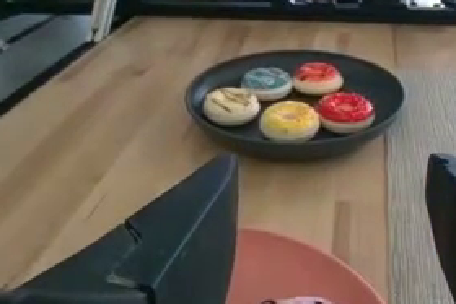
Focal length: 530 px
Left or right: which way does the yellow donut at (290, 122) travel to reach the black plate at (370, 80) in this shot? right
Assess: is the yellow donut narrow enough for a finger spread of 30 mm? no
